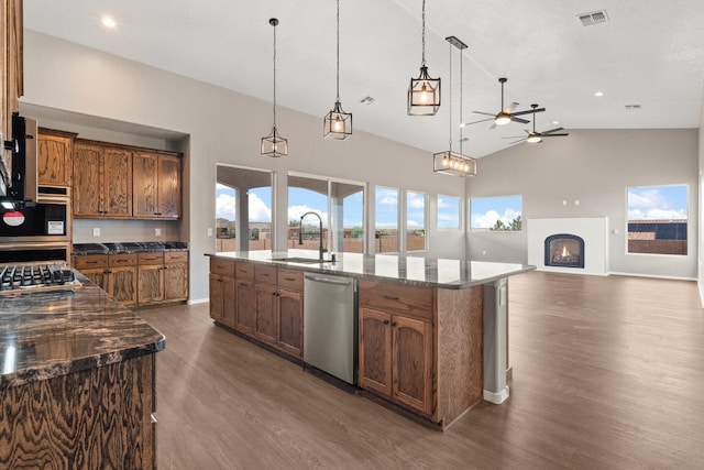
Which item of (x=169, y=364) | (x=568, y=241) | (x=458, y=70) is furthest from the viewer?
(x=568, y=241)

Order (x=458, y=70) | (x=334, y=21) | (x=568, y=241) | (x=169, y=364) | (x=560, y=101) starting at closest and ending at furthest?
1. (x=169, y=364)
2. (x=334, y=21)
3. (x=458, y=70)
4. (x=560, y=101)
5. (x=568, y=241)

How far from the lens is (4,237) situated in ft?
14.2

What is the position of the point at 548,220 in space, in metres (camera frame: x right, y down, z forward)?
(5.37, -0.39, 10.14)

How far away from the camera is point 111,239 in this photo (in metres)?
5.49

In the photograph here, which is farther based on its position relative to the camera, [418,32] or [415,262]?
[418,32]

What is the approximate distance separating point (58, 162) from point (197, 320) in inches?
102

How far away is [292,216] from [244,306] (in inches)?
140

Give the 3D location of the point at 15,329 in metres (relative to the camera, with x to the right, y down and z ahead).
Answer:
(-0.98, 0.28, 1.08)

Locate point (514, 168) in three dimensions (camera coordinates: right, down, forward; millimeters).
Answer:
(4827, -1963, 11023)

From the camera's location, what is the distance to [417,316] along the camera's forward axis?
2205 mm

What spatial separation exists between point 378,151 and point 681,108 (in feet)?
19.5

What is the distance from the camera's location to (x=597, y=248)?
929cm

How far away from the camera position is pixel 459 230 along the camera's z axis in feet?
39.4

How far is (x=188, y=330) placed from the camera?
4223mm

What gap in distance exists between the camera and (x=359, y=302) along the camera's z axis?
2.57 metres

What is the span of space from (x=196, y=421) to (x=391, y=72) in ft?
18.2

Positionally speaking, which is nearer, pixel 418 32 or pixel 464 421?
pixel 464 421

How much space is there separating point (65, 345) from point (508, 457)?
78.8 inches

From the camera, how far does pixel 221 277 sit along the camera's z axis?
4234 mm

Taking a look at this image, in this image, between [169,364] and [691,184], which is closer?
[169,364]

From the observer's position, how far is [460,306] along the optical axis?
2314 millimetres

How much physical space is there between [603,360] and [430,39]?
4.42 metres
